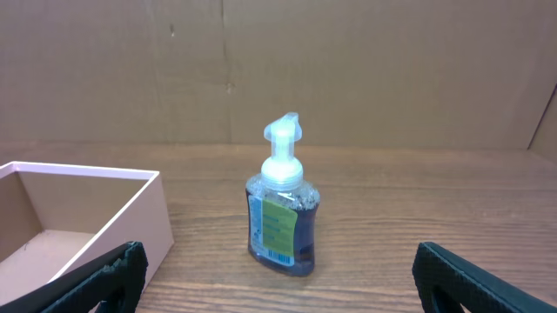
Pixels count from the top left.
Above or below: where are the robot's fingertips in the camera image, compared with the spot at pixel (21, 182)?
The robot's fingertips appear below the spot at pixel (21, 182) in the camera image.
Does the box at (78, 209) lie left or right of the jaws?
The box at (78, 209)? left.
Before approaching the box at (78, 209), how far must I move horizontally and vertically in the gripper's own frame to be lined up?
The in-plane displacement from the gripper axis to the box at (78, 209) amounts to 247 millimetres to the left and 134 millimetres down.
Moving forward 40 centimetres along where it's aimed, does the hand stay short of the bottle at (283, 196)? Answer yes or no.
No
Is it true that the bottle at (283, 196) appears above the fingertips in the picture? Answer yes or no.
Yes.
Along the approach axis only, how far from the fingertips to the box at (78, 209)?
About 215 millimetres.
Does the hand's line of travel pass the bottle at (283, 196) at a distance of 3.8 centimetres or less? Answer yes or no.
No
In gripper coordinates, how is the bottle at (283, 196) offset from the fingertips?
The gripper should go 6 millimetres to the right, 80 millimetres down and 163 millimetres forward.
